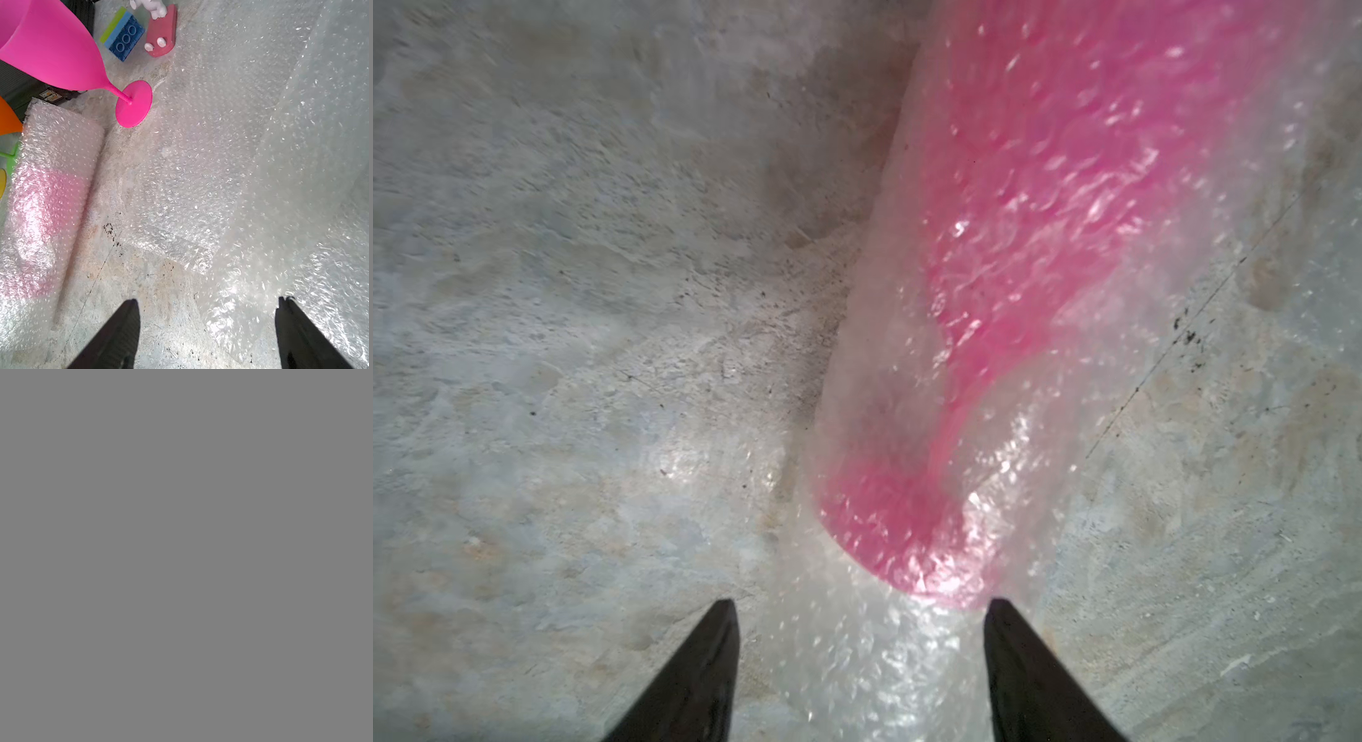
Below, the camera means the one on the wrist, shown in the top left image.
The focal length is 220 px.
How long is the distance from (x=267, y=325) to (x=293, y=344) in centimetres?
15.4

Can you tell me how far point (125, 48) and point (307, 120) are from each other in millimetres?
319

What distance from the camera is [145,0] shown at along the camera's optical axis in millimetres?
339

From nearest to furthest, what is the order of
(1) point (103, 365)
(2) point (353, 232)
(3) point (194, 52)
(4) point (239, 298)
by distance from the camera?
(1) point (103, 365)
(2) point (353, 232)
(4) point (239, 298)
(3) point (194, 52)

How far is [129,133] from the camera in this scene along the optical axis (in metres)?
0.349

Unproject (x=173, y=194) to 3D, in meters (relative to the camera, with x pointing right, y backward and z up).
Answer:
(-0.013, -0.285, -0.011)

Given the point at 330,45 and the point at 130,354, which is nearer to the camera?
the point at 130,354

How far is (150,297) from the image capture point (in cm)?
27.2

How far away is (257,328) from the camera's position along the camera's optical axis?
0.684ft

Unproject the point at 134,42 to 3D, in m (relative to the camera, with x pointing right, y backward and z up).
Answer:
(-0.083, -0.386, 0.224)

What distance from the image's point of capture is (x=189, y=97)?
0.305 m

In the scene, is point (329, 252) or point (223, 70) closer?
point (329, 252)

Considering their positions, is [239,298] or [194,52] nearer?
[239,298]

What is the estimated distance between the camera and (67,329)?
32.8 cm

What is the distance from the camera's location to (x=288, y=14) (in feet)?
0.845

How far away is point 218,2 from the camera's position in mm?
316

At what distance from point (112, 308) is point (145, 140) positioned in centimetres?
21.5

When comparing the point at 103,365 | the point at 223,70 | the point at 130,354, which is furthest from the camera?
the point at 223,70

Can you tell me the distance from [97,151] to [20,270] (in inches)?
7.20

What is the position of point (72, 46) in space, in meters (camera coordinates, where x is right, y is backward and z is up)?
(-0.119, -0.249, 0.137)

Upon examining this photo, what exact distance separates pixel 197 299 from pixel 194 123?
196mm

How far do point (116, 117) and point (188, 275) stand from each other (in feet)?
0.839

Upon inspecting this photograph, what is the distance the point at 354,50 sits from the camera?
21.2 centimetres
